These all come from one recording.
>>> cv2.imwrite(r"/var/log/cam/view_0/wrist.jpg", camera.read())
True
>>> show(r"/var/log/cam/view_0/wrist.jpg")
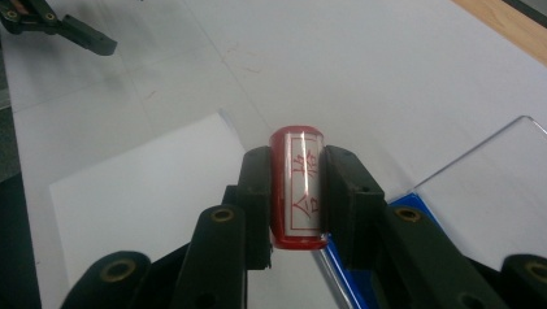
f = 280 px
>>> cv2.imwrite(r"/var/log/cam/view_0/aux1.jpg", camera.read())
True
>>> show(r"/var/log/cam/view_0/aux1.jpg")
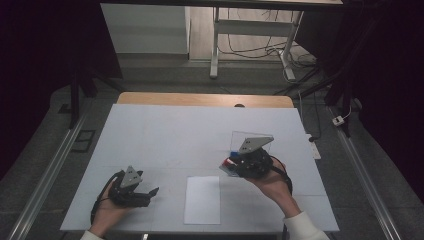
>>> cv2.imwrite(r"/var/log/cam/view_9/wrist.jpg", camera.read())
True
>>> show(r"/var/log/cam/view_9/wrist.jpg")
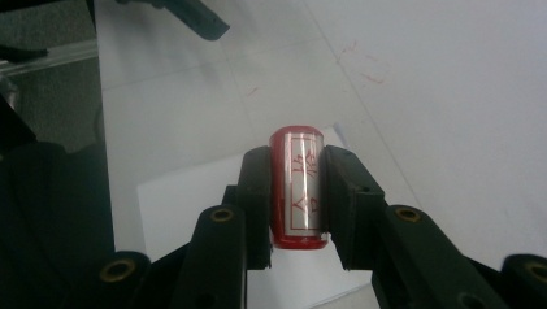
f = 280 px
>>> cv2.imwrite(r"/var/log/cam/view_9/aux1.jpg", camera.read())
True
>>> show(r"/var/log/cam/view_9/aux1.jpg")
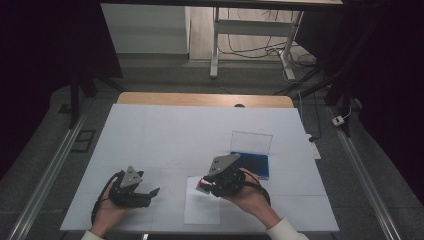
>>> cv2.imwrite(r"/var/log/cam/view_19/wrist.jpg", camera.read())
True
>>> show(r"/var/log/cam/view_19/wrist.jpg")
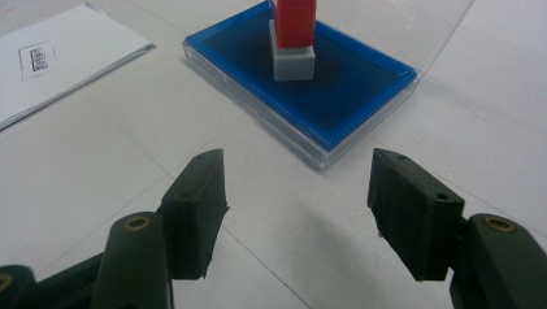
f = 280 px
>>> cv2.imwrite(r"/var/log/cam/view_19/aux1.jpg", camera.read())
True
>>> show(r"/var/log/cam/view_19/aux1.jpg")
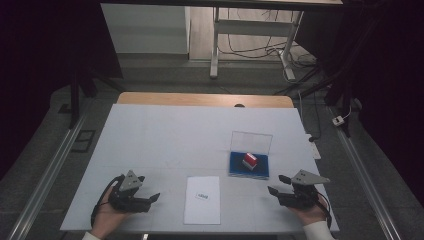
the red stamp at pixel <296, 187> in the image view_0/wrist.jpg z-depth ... 9.6cm.
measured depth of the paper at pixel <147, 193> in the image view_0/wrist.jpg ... 21.8cm.
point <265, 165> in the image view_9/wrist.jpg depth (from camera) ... 9.4cm.
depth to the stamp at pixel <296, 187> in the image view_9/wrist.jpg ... 9.6cm.
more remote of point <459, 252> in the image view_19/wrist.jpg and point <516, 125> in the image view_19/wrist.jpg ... Point <516, 125> in the image view_19/wrist.jpg.
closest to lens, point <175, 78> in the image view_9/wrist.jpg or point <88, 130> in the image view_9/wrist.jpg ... Point <175, 78> in the image view_9/wrist.jpg.
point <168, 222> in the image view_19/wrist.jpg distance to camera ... 7.0cm.
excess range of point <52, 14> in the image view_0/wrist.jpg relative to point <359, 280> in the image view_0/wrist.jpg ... 6.1cm.
